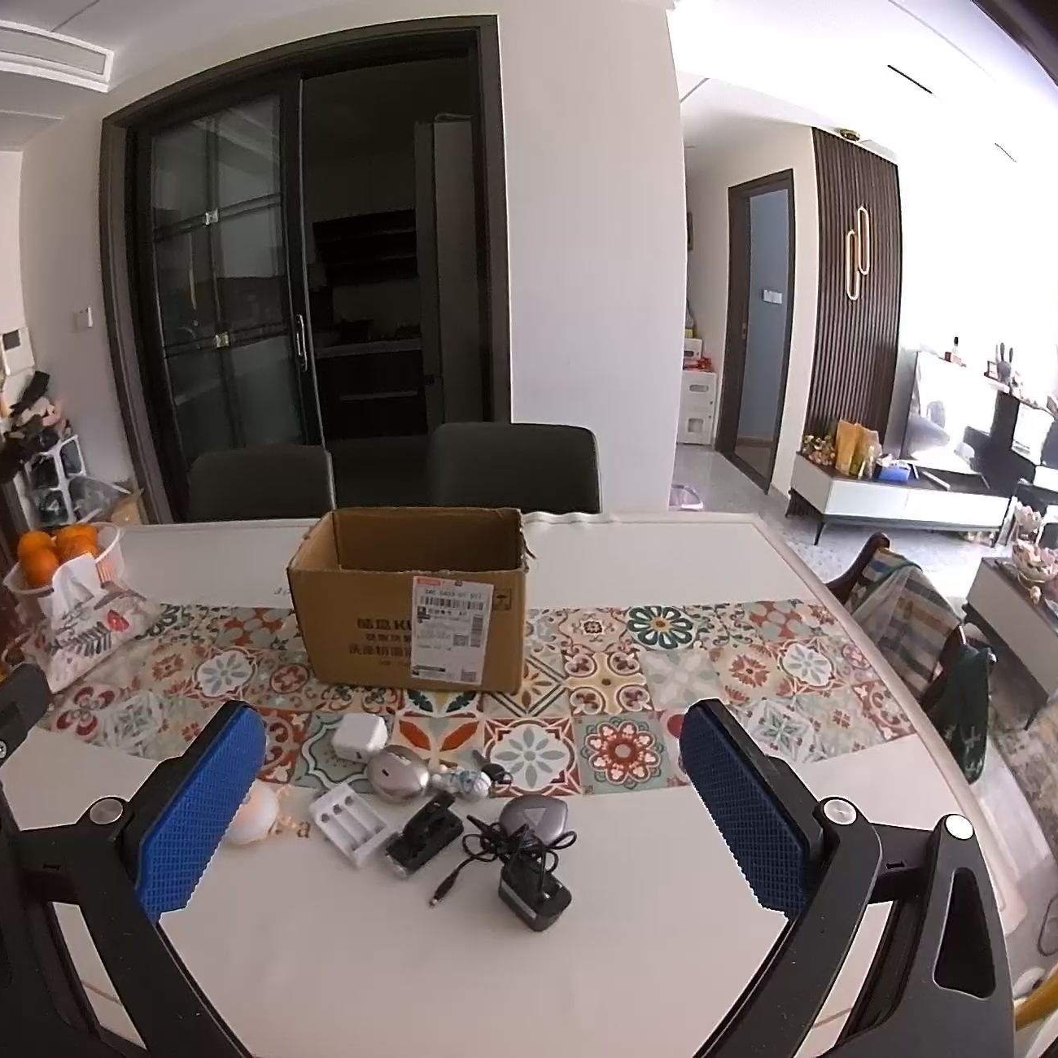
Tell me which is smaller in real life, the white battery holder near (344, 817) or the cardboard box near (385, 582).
the white battery holder

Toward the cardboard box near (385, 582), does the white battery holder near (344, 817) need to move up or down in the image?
up

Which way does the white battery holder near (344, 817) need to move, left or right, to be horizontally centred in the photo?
right

